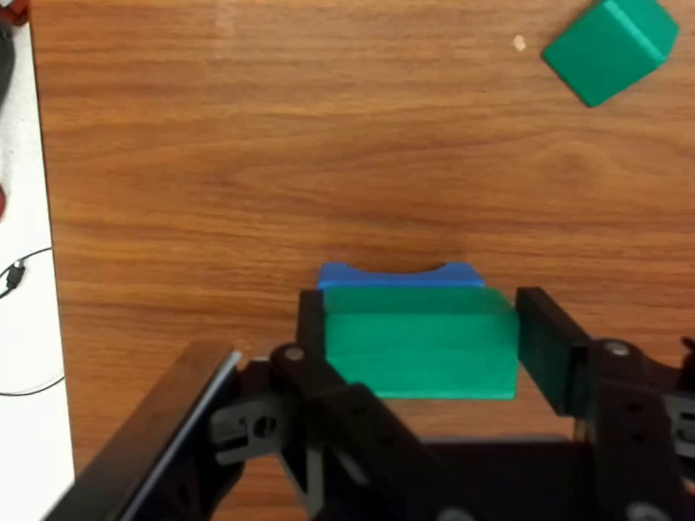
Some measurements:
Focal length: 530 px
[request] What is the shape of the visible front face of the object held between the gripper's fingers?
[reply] The visible front face is rectangular.
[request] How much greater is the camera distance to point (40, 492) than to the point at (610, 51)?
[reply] The additional distance from the camera to point (40, 492), beyond the point at (610, 51), is 912 mm.
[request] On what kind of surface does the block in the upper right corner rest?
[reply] On a wood-grain surface
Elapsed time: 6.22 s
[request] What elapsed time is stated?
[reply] The stated elapsed time is 6.22 s.
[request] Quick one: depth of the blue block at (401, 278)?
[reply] The camera sees the blue block at (401, 278) at a depth of 196 mm.
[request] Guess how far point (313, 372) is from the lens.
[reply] Measured from the camera, point (313, 372) is 114 mm away.
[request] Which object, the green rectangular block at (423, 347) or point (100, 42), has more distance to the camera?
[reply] Of the green rectangular block at (423, 347) and point (100, 42), the one sitting further away is point (100, 42).
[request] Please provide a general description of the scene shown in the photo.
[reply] A dark robotic gripper holds a green block between its fingers above a wooden-patterned surface, with a blue block partly visible behind it. Another green block lies near the upper right corner. A white area with thin dark cables is visible along the left edge.
